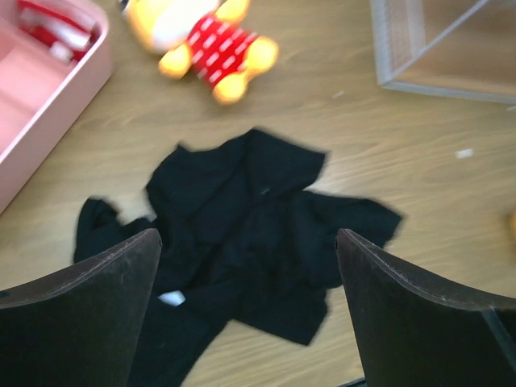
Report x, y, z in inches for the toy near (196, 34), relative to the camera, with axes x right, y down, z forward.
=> (-3.0, -7.7, 14.8)
